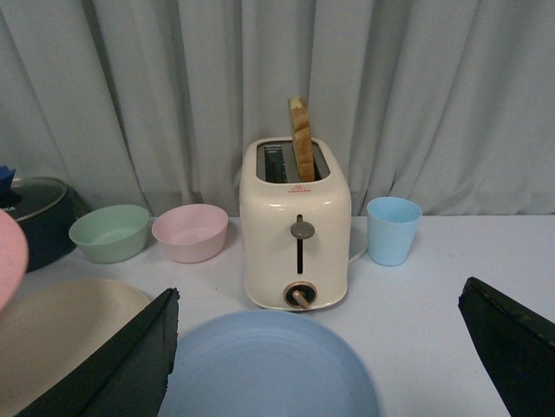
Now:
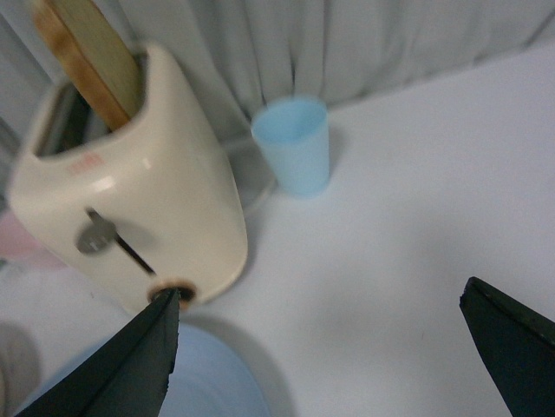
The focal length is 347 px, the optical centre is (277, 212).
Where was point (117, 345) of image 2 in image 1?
on the gripper
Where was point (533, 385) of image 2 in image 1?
on the gripper
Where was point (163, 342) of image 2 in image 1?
on the gripper
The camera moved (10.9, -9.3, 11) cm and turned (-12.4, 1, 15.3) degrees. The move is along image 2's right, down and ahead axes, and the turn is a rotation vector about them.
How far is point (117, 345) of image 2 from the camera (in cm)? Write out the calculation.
Match in image 1: it moves with the camera, so can't triangulate
Depth by eye ~ 7.5 cm
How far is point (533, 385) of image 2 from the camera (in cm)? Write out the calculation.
Match in image 1: it moves with the camera, so can't triangulate
Depth by eye ~ 7.6 cm
